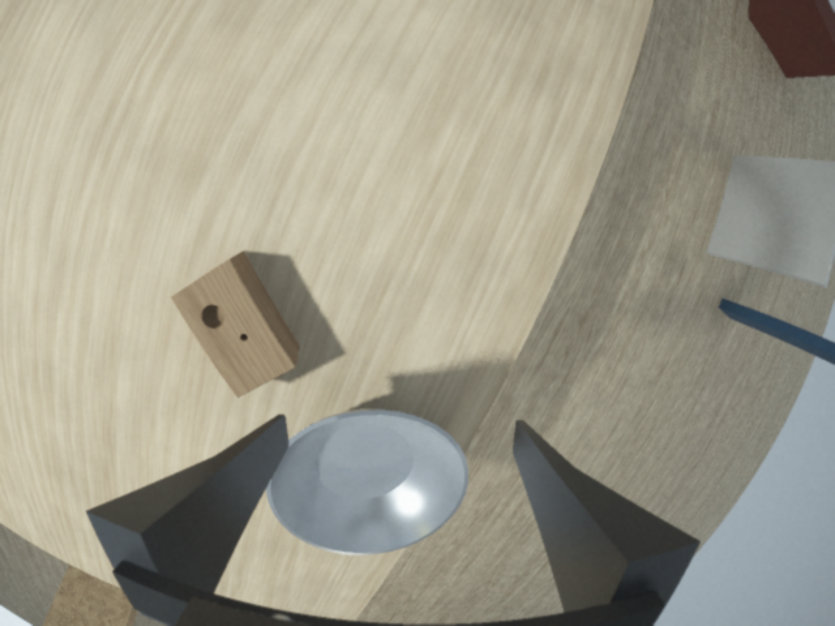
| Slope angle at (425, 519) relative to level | 60 deg |
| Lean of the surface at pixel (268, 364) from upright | 90 deg |
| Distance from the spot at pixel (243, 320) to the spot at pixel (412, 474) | 16.4 cm |
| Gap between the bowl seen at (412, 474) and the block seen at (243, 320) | 3.2 cm |
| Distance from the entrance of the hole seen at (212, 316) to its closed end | 0.7 cm |
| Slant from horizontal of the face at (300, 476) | 41 deg |
